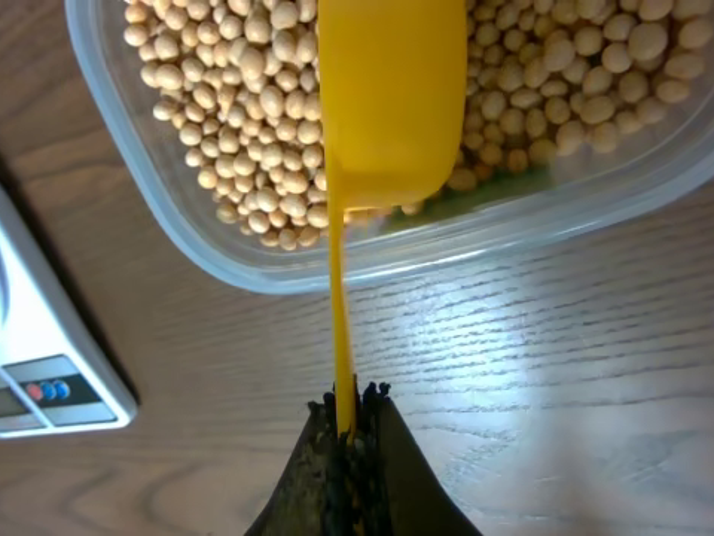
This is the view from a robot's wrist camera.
- What is the distance between the camera and point <153, 39>, in millimetres? Roughly is fine. Format: JSON
- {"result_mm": 136}
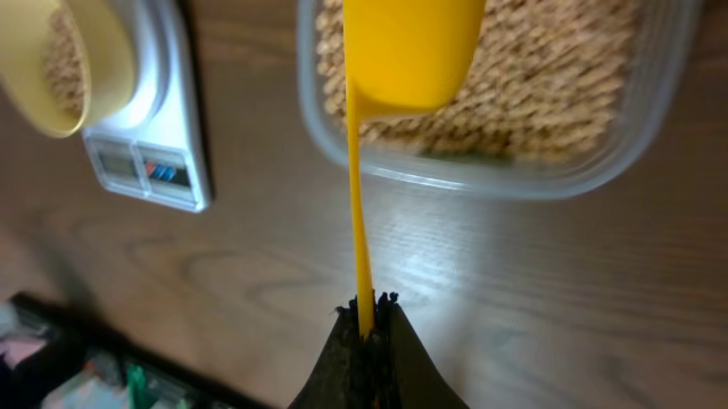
- What is the distance between the camera and point <477, 378>, in millimetres? Roughly is fine. Format: JSON
- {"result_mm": 297}
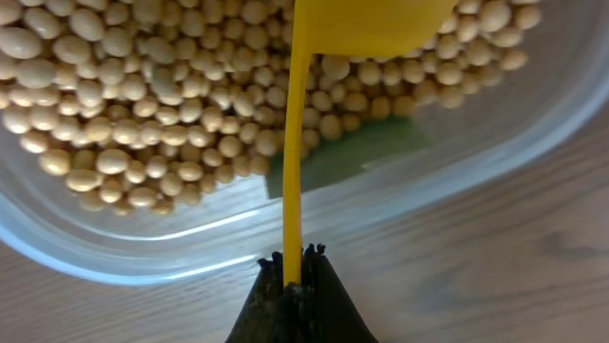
- What is the distance between the camera and point <498, 305>, in millimetres? Roughly is fine. Format: JSON
- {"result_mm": 256}
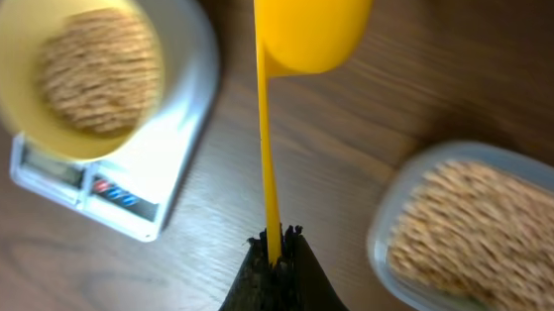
- What is the distance between the camera and point <231, 183>, in millimetres? Roughly is fine. Format: JSON
- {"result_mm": 292}
